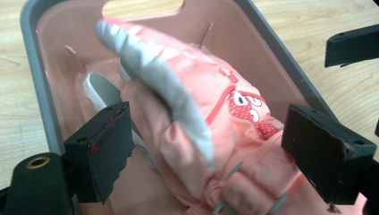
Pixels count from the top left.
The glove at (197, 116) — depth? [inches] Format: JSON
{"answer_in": 3.8}
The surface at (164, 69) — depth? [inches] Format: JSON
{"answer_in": 3.7}
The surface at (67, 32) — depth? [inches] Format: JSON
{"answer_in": 6.4}
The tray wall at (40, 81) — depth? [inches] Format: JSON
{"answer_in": 4.4}
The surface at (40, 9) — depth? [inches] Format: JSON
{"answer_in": 5.4}
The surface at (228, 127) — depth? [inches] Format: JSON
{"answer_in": 4.0}
